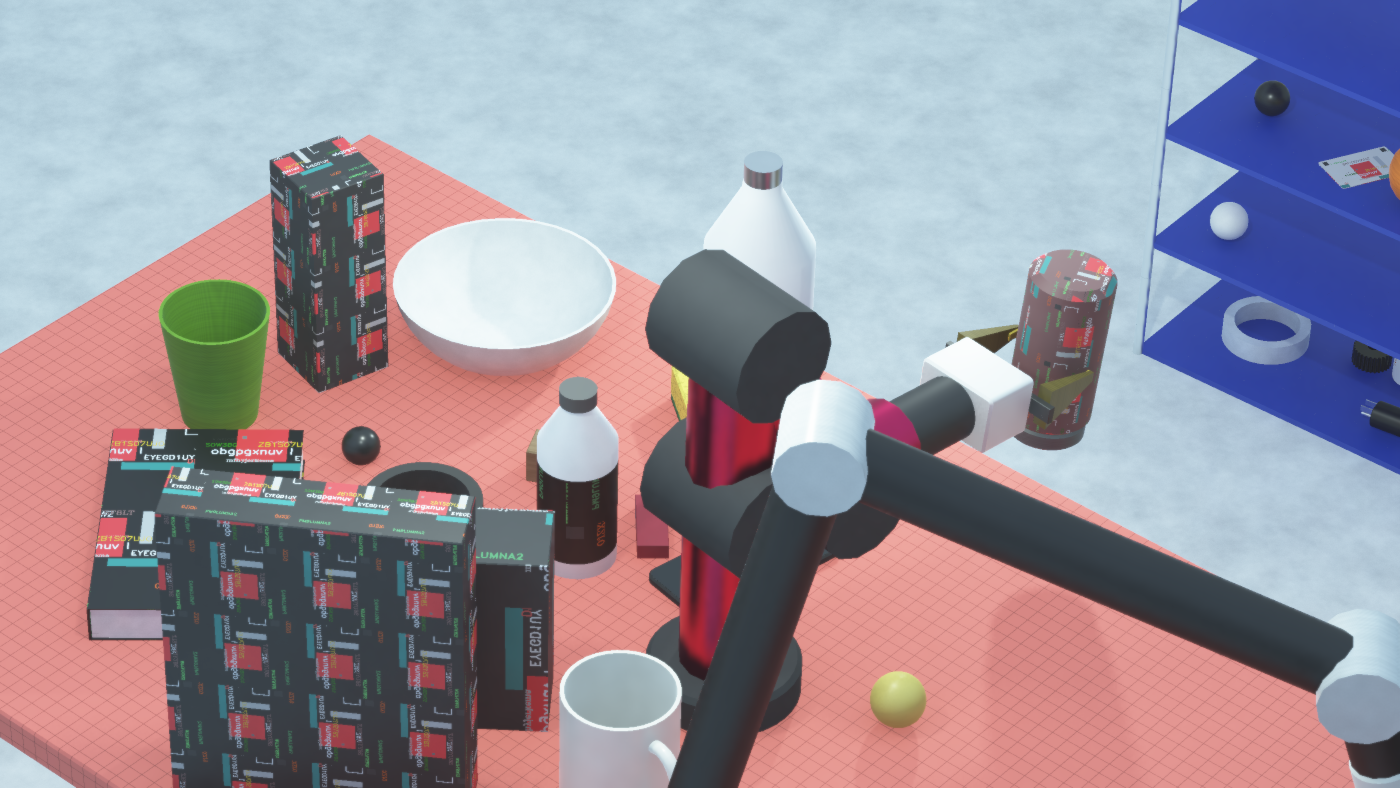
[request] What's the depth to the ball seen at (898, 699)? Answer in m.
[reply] 3.18 metres from the camera.
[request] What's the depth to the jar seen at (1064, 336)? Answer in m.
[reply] 3.28 metres from the camera.
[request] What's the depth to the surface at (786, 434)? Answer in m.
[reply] 2.67 metres from the camera.
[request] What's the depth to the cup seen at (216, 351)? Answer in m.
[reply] 3.40 metres from the camera.
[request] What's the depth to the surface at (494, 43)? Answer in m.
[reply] 5.33 metres from the camera.
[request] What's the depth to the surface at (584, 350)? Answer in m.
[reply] 3.58 metres from the camera.
